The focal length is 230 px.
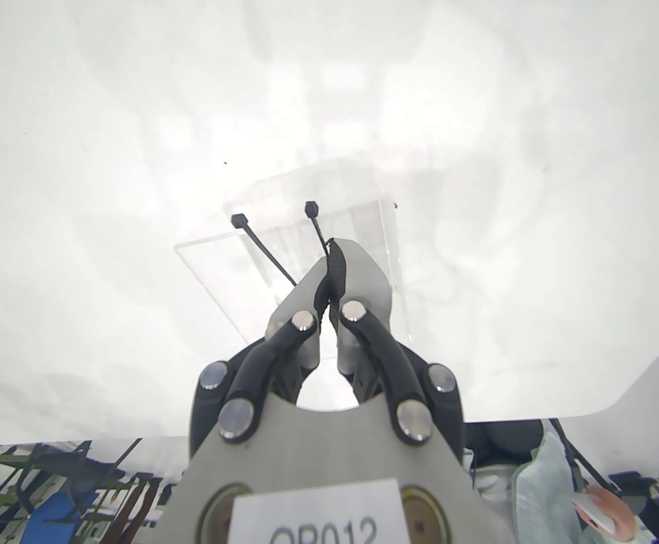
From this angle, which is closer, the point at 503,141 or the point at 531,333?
the point at 503,141

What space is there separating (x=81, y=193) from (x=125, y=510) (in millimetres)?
5040

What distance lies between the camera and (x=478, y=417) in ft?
0.843

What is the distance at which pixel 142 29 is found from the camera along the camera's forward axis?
3.44 inches

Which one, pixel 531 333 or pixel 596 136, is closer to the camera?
pixel 596 136

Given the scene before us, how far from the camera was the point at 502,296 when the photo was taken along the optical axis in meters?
0.157

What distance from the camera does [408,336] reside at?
0.620 feet

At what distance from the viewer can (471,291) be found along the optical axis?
0.512 feet

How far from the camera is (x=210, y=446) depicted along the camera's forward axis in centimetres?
5.3

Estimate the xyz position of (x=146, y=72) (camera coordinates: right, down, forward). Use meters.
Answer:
(-0.082, -0.076, 0.095)

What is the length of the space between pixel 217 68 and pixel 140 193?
0.080m

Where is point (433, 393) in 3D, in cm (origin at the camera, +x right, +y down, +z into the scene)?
(2.6, 4.0, 6.6)

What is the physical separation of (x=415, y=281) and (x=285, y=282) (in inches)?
3.52

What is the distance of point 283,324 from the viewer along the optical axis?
8.3 centimetres

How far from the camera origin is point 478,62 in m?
0.090

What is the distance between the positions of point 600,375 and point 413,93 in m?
0.287

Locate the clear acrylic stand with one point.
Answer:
(222, 268)

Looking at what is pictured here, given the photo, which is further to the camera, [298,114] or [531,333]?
[531,333]
